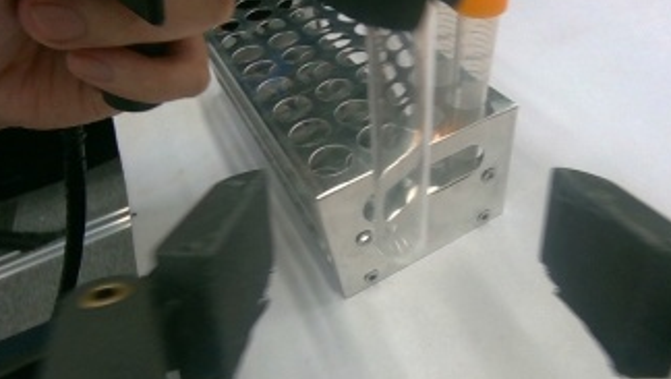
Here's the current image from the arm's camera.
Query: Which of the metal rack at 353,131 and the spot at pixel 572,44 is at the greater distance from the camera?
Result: The spot at pixel 572,44 is further away.
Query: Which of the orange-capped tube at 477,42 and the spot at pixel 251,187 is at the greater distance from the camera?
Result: The orange-capped tube at 477,42 is further away.
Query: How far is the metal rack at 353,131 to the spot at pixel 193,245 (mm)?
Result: 136 mm
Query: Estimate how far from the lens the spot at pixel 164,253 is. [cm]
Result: 7 cm, roughly.
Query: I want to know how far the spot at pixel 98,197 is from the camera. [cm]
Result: Looks like 142 cm.
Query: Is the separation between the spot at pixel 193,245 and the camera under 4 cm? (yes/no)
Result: No
